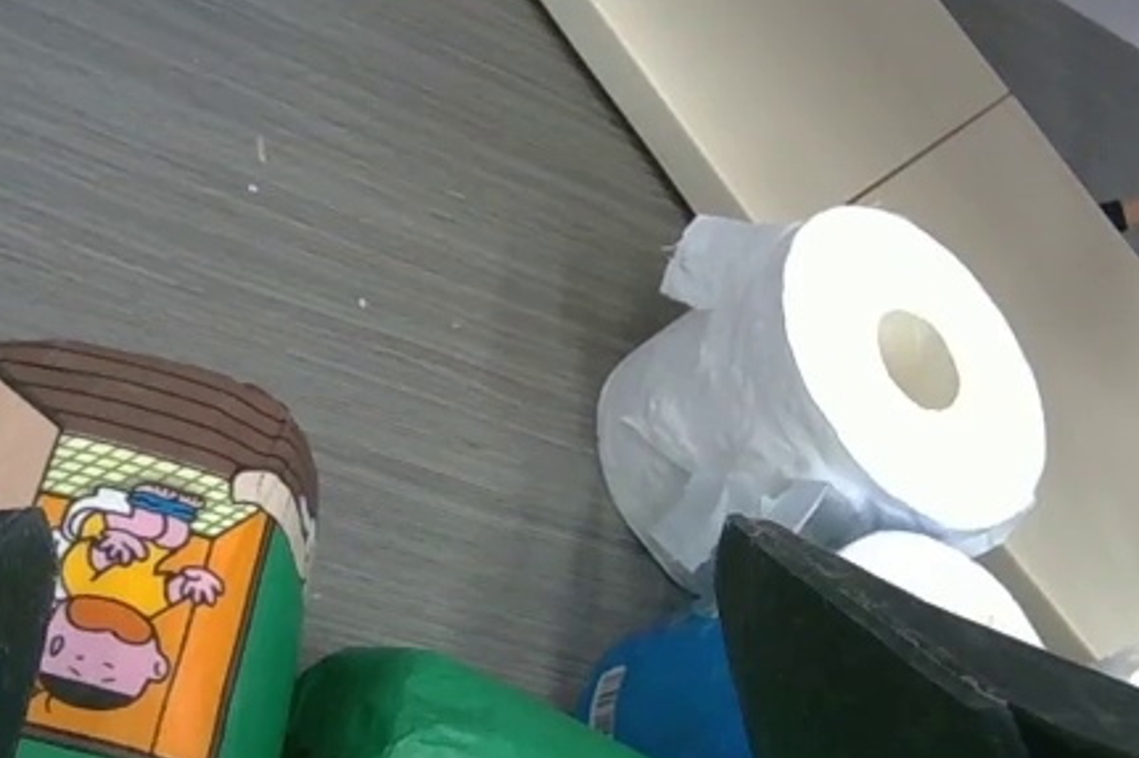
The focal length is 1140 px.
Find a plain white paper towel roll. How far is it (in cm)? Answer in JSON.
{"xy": [833, 373], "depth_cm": 34.1}
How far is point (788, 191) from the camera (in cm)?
48.8
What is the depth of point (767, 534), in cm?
13.5
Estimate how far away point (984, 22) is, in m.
0.680
